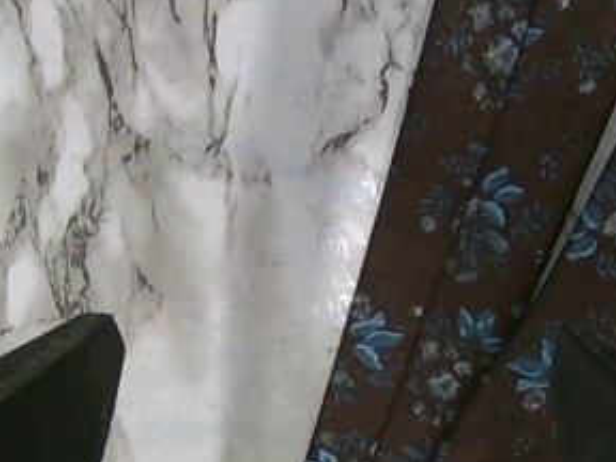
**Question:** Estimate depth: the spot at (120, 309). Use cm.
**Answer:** About 22.1 centimetres.

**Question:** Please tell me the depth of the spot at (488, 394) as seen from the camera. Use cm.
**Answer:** I'd estimate 19.1 centimetres.

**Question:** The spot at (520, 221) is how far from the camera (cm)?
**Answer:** Depth: 18.2 centimetres.

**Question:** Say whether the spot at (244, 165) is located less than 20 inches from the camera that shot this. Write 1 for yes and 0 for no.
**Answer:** 1

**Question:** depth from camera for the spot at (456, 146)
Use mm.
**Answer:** Depth: 182 millimetres.

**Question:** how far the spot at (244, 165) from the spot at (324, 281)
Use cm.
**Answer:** 3.4 centimetres

